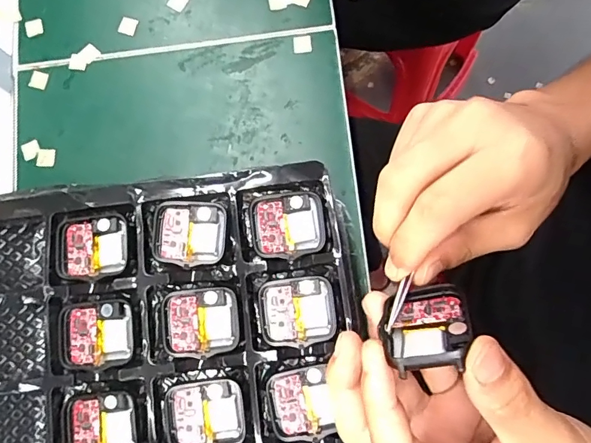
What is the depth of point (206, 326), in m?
0.249
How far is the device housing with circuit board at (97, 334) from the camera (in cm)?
25.2
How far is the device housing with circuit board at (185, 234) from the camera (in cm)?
26.2
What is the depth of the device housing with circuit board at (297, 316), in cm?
25.3
